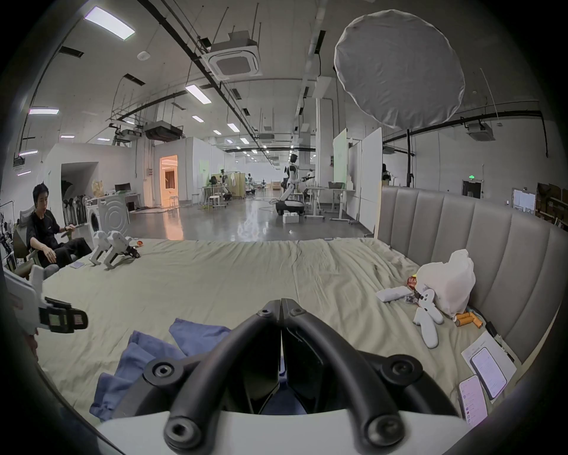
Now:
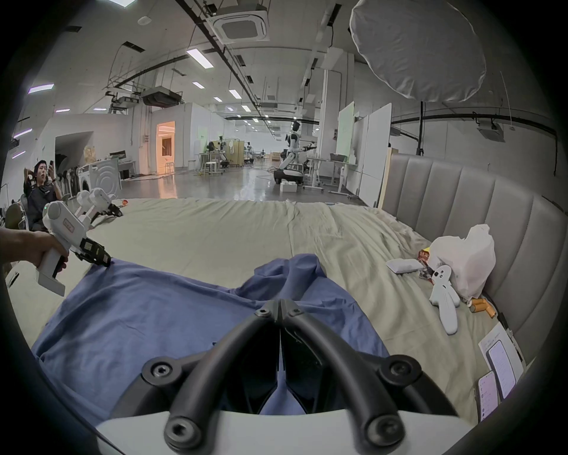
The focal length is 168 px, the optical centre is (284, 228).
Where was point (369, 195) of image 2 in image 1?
[368, 219]
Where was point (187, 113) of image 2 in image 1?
[188, 147]
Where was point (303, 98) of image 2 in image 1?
[298, 127]
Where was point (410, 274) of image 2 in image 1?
[397, 300]
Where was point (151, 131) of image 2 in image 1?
[154, 164]
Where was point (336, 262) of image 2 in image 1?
[333, 297]
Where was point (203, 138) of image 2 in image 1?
[205, 172]
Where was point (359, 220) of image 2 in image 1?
[355, 254]
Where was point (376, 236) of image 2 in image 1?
[369, 269]
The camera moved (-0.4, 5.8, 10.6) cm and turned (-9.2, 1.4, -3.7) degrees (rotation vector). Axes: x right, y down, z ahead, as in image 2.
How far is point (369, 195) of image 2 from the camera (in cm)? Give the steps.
In image 1: (368, 219)
Lens distortion: too large to triangulate
Depth ≈ 263.9 cm
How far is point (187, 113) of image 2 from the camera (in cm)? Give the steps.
In image 1: (188, 147)
Lens distortion: too large to triangulate
Depth ≈ 489.0 cm
